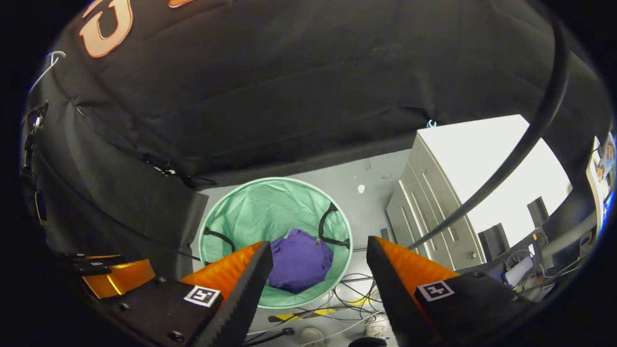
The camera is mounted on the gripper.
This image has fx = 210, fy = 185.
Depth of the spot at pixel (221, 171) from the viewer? 1057 mm
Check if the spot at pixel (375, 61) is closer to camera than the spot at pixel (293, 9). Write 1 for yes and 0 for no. 0
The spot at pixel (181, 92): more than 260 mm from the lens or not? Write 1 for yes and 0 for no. 1
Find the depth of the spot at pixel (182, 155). 882 mm
